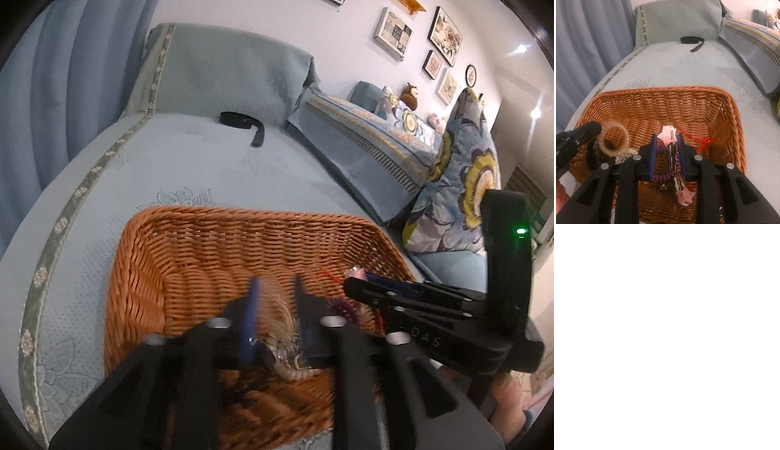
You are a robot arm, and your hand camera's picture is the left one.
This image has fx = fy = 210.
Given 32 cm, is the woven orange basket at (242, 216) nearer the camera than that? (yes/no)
yes

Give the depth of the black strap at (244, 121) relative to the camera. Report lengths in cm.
75.9

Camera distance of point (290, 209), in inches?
14.3

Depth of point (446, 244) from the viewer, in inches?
13.6

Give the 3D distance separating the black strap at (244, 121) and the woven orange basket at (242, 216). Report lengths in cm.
70.3

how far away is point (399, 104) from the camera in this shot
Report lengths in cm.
93.3

